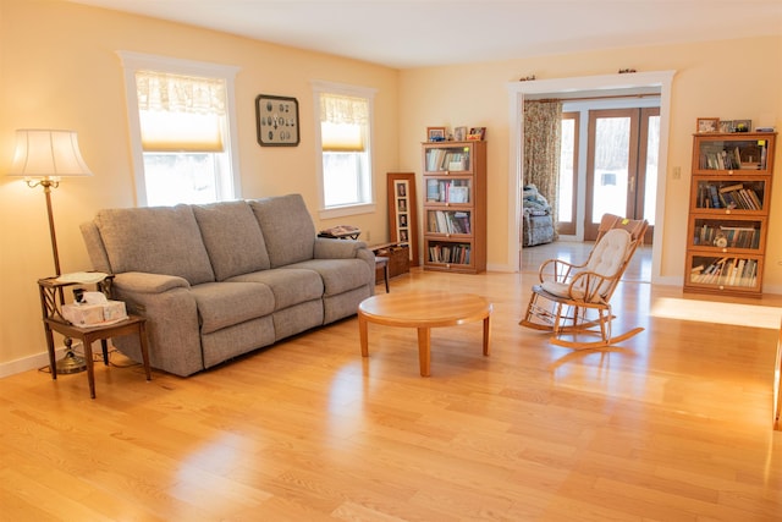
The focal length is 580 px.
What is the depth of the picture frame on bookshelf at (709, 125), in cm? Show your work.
Opposite edges: (695, 125), (719, 125)
Actual size ≈ 23.2 cm
Size in pixels = 719 − 695 = 24 px
Distance = focal length × actual size / size in pixels = 580 × 23.2 / 24 = 560.7 cm
